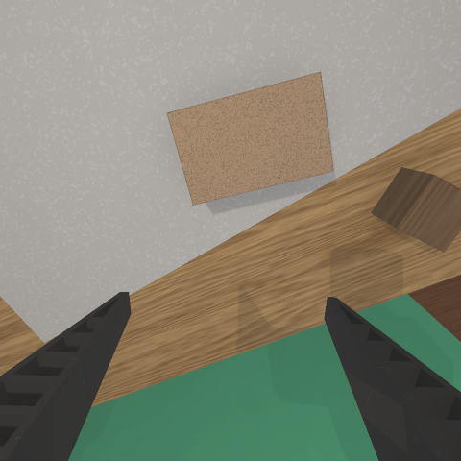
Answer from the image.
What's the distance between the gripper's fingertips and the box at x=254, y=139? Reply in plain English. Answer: It's 0.150 m.
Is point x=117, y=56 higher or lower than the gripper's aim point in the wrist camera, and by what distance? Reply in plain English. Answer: Target offset 0.119 m up.
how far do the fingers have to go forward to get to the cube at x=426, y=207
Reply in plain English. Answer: Close to 0.150 m.
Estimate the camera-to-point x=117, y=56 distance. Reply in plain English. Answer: The camera is 0.267 m from point x=117, y=56.
